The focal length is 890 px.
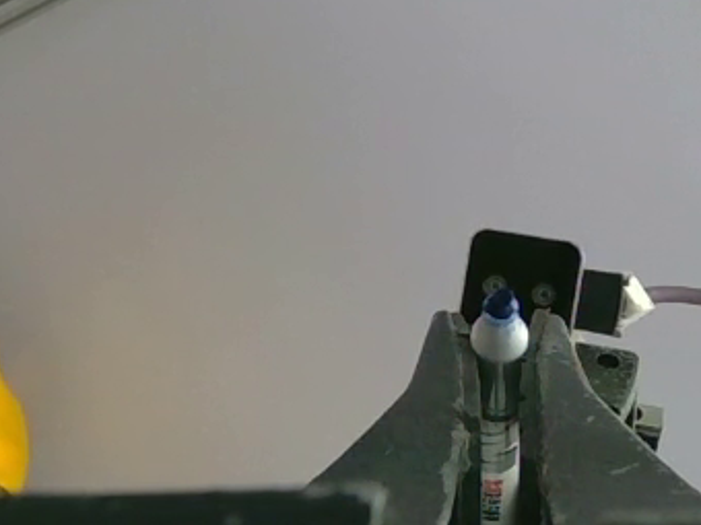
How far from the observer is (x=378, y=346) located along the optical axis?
0.81m

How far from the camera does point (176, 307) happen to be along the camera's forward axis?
2.739 feet

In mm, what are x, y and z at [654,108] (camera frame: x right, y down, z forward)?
(287, -146, 802)

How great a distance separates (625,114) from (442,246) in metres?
0.21

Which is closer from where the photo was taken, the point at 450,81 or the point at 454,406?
the point at 454,406

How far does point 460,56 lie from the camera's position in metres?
0.83

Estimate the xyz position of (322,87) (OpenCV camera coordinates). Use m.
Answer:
(-0.023, -0.165, 0.847)

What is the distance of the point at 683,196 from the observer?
0.79m

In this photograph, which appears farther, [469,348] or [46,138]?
[46,138]

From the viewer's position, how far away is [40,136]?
34.42 inches

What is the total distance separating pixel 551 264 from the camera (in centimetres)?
31.6

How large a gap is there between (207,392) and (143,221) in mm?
166

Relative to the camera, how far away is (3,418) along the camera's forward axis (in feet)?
2.54

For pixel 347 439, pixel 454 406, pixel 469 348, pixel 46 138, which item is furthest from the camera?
pixel 46 138

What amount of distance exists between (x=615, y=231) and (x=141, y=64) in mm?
470

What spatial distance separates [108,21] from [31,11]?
7.1 cm

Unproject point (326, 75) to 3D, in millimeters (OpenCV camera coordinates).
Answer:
(-20, -177, 848)

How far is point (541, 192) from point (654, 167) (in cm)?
10.9

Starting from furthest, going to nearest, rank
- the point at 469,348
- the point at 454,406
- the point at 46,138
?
the point at 46,138
the point at 469,348
the point at 454,406

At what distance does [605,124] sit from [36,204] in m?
0.53

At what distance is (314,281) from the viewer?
0.82 m

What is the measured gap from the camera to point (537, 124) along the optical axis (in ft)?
2.67

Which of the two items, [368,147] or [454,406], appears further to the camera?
[368,147]
